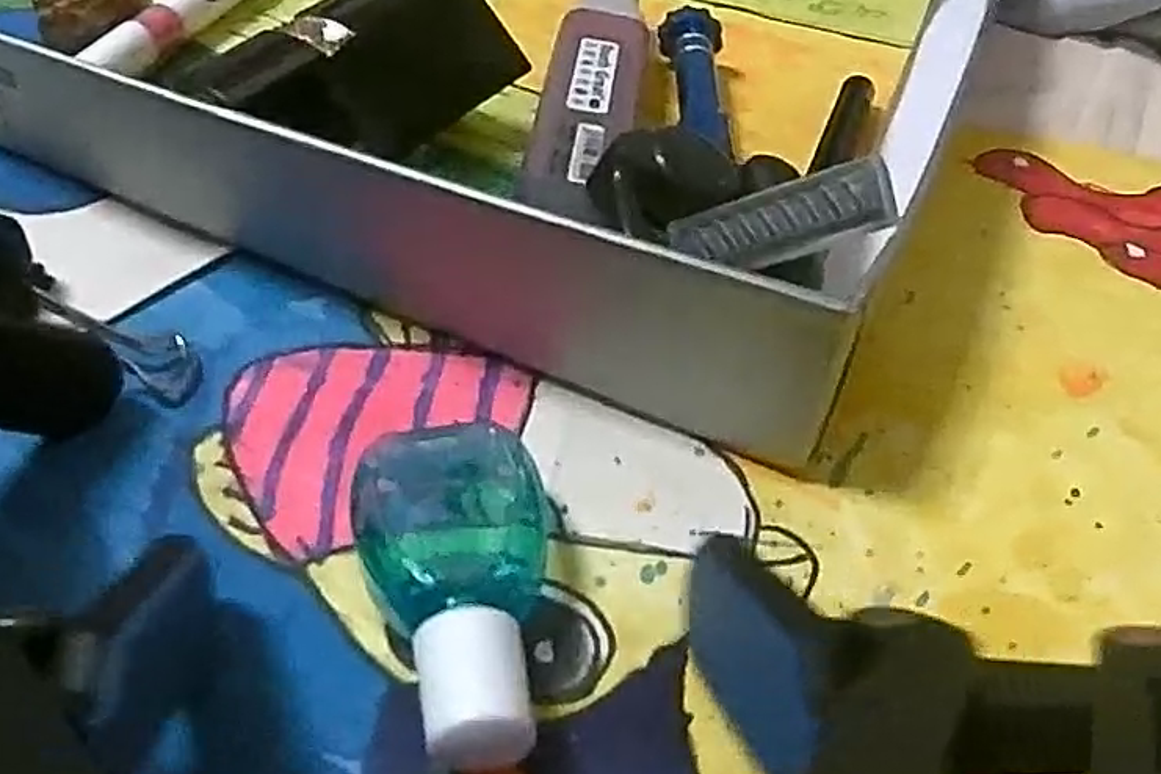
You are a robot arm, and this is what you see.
Imagine someone sliding the silver tin tray at x=729, y=356 over to the white cap at x=467, y=654. Right or left, in the image? Left
With the silver tin tray at x=729, y=356 as the fixed target, is the white cap at x=467, y=654 moved down or up in the image? Up
Would the white cap at x=467, y=654 be narrow enough for fingers opened to 1.3 inches? Yes
